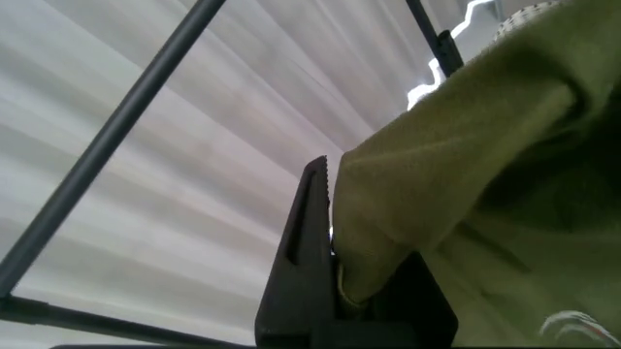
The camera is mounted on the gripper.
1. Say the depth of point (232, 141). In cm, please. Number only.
109.2
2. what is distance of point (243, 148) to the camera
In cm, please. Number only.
112.5
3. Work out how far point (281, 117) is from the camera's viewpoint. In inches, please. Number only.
46.6
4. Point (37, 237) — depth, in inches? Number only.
18.4
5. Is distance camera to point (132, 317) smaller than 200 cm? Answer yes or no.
yes
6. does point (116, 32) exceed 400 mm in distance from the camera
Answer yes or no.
yes
